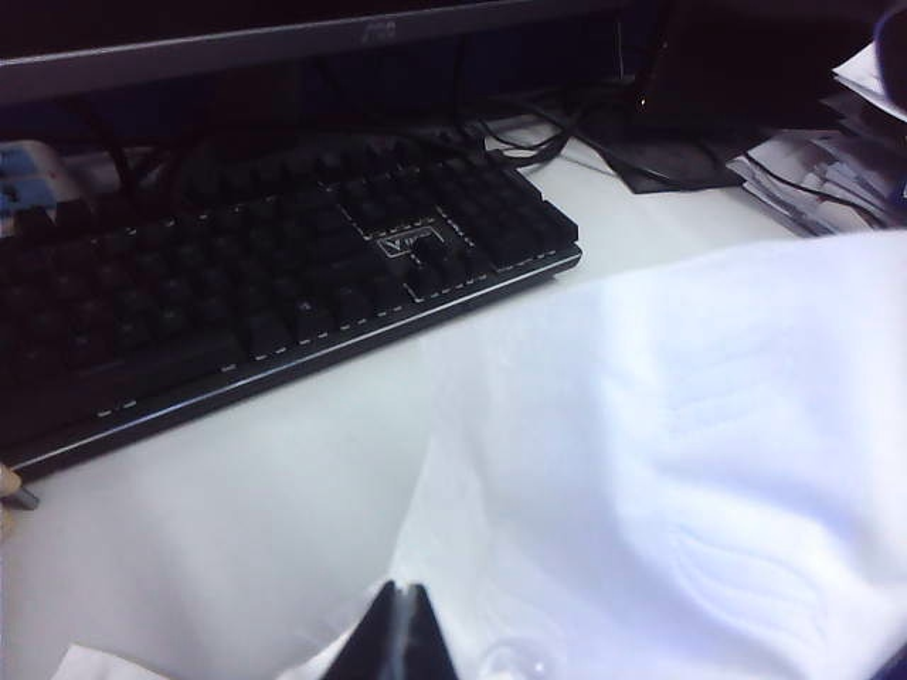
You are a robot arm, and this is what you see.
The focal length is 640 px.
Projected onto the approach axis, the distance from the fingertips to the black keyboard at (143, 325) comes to 178 millimetres.
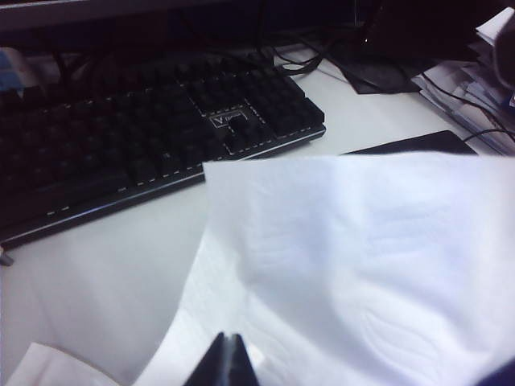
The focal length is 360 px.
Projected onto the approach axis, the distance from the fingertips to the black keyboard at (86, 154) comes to 216 millimetres.
